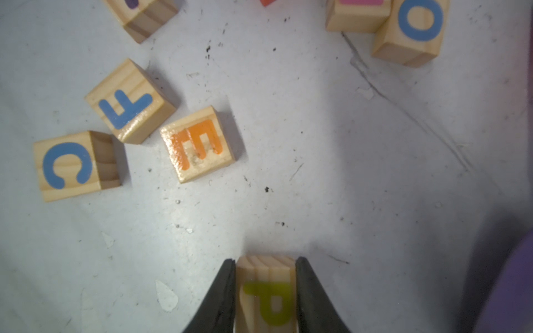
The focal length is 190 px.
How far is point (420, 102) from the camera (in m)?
0.113
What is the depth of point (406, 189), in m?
0.113
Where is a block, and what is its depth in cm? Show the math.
Pixel: (130, 103)
Opposite edges: (107, 125), (153, 83)
Span in pixels = sqrt((153 - 107)^2 + (125 - 83)^2) = 62 px
Physical span: about 3.1 cm
Distance from the camera = focal length * physical span / span in pixels = 190 * 3.1 / 62 = 9.5 cm
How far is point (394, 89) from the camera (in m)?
0.113
